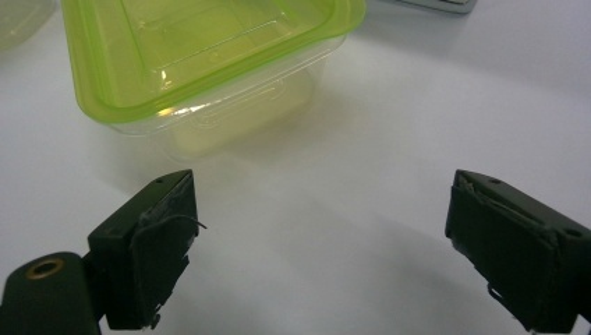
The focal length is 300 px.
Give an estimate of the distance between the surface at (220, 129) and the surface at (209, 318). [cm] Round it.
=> 9 cm.
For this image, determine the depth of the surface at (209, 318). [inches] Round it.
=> 4 in.
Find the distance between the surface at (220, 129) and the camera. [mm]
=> 157 mm.
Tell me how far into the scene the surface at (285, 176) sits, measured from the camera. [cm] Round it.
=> 14 cm.
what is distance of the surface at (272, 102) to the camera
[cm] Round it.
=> 16 cm.
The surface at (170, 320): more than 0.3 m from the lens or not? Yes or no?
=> No.
